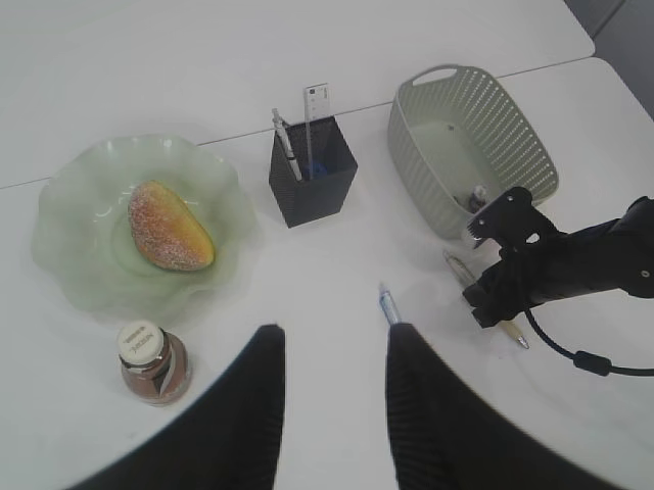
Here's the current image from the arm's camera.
In the real scene, the pen at (x=462, y=273) and the basket at (x=460, y=133) are separated by 22.5 cm, point to point.
In reality, the bread at (x=169, y=235) is 6.5 cm wide.
From where the picture was taken, the bread at (x=169, y=235) is about 52.7 cm away.
Taking its longest dimension, the bread at (x=169, y=235) measures about 10.9 cm.
